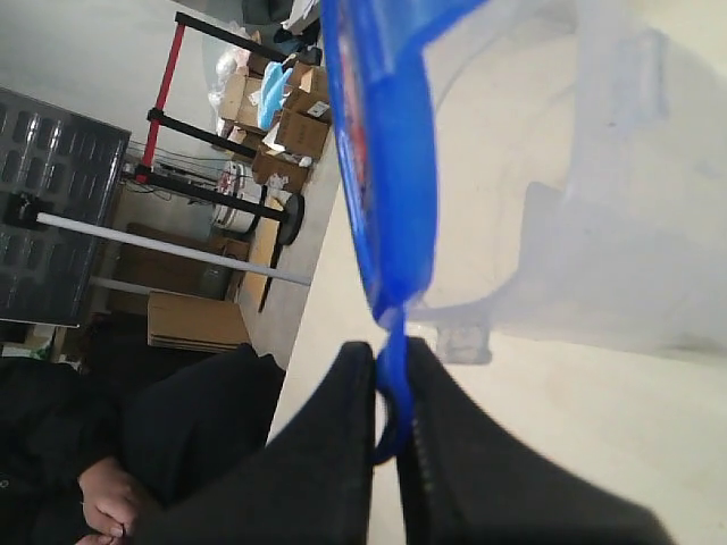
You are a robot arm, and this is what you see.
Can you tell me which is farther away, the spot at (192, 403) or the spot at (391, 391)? The spot at (192, 403)
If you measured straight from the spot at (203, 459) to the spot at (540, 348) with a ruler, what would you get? 617 mm
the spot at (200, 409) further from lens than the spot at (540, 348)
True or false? True
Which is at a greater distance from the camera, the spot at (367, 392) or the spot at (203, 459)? The spot at (203, 459)
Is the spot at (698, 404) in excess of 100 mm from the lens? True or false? True
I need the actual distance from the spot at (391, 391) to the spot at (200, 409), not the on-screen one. 763 mm
